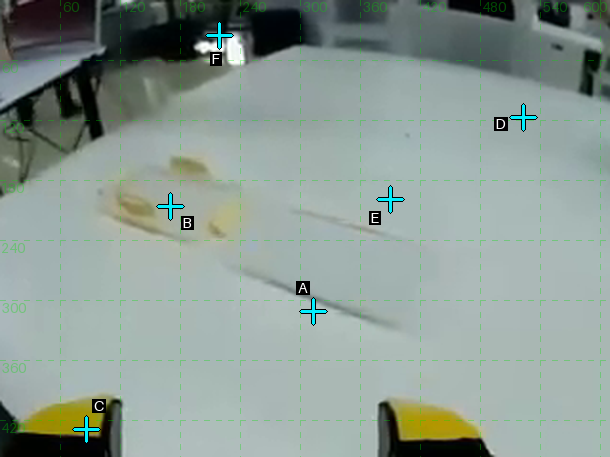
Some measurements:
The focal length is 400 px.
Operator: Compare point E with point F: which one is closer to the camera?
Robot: point E
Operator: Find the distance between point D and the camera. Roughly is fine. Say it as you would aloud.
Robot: sixty-nine centimetres
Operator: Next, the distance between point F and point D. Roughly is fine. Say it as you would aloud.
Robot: four hundred ninety-three centimetres
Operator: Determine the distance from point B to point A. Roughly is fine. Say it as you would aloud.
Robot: twenty-three centimetres
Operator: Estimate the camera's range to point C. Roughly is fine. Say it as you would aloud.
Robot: eight centimetres
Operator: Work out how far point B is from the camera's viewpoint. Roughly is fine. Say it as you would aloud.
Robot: forty-five centimetres
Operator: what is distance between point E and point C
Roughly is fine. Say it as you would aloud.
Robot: forty-one centimetres
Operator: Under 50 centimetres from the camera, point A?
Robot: yes
